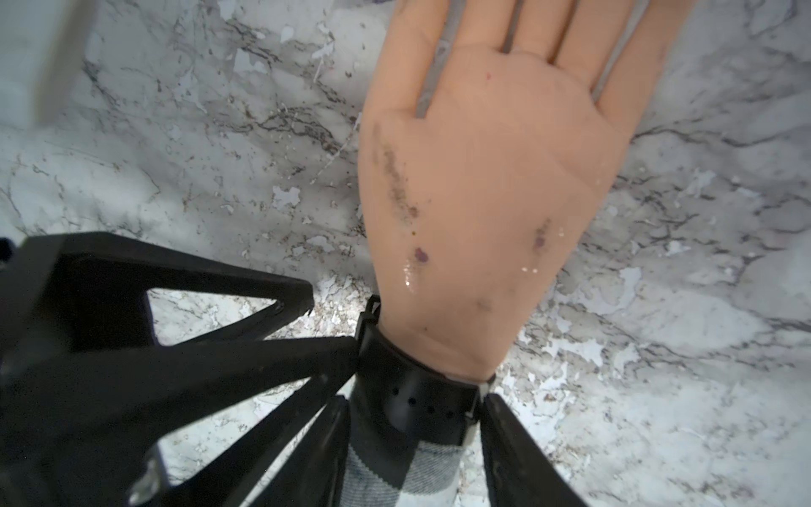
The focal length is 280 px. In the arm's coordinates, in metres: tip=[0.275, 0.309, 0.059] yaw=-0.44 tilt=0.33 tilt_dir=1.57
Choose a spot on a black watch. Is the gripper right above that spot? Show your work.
Black watch: pixel (426, 404)
Spot straight below the gripper: (423, 339)
Error right in the picture ≈ 0.006 m
Error up in the picture ≈ 0.004 m
Picture right, in the arm's axes = (cos(yaw), sin(yaw)) = (cos(-0.44), sin(-0.44)) = (0.905, -0.426)
Picture up, in the arm's axes = (-sin(yaw), cos(yaw)) = (0.426, 0.905)
Move = error right × picture right + error up × picture up = 0.006 × (0.905, -0.426) + 0.004 × (0.426, 0.905) = (0.007, 0.001) m
Goal = tip + move = (0.275, 0.309) + (0.007, 0.001) = (0.282, 0.310) m
Distance to move = √(0.007² + 0.001²) = 0.007 m
Lined up (within 0.02 m)? 0.007 < 0.02, so yes
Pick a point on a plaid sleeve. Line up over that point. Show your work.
Plaid sleeve: pixel (401, 470)
Spot straight below the gripper: (423, 339)
Error right in the picture ≈ -0.003 m
Error up in the picture ≈ -0.020 m
Picture right, in the arm's axes = (cos(yaw), sin(yaw)) = (cos(-0.44), sin(-0.44)) = (0.905, -0.426)
Picture up, in the arm's axes = (-sin(yaw), cos(yaw)) = (0.426, 0.905)
Move = error right × picture right + error up × picture up = -0.003 × (0.905, -0.426) + (-0.020) × (0.426, 0.905) = (-0.011, -0.017) m
Goal = tip + move = (0.275, 0.309) + (-0.011, -0.017) = (0.264, 0.292) m
Distance to move = √((-0.011)² + (-0.017)²) = 0.02025 m
Lined up to begin with (within 0.02 m)? 0.02025 ≥ 0.02, so no
